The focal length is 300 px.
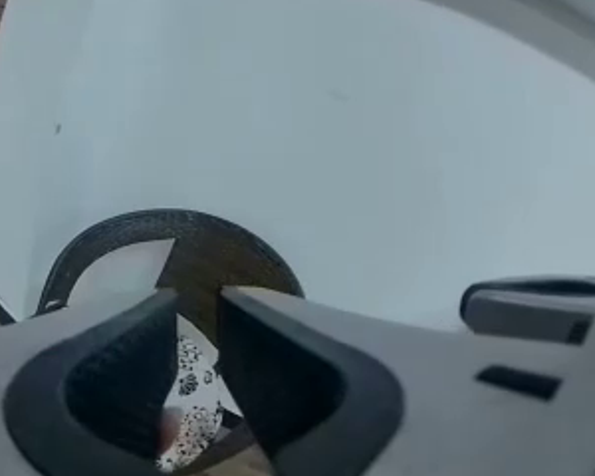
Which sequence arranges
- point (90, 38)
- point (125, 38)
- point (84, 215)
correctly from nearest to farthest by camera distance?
1. point (90, 38)
2. point (125, 38)
3. point (84, 215)

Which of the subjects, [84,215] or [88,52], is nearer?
[88,52]

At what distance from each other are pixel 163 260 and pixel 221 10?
66.0 centimetres

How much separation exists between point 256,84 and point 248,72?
0.036m

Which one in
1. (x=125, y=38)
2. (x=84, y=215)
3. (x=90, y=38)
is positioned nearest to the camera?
(x=90, y=38)

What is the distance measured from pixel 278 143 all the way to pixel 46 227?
0.660 metres

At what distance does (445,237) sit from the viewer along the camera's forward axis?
0.732 m

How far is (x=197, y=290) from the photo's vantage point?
0.721 meters

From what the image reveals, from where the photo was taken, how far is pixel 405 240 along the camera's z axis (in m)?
0.739

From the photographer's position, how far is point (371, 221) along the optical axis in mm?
727

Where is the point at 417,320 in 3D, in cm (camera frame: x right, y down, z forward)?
(30.0, 21.0, 80.4)

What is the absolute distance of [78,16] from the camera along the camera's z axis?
42.0 centimetres

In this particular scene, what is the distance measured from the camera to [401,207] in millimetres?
713

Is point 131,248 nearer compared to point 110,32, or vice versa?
point 110,32

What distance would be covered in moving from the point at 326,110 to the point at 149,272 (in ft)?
1.960

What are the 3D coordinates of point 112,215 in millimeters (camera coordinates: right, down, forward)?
(-524, -40, 763)

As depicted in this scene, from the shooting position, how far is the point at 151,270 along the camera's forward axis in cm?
73.6

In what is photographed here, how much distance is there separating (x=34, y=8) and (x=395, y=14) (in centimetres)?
92.9

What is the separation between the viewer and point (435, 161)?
0.677m

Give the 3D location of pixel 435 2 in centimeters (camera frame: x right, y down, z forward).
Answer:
(35.8, -48.7, 56.0)

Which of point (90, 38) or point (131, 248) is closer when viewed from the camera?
point (90, 38)

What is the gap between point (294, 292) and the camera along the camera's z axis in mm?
646

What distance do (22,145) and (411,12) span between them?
103.1 cm
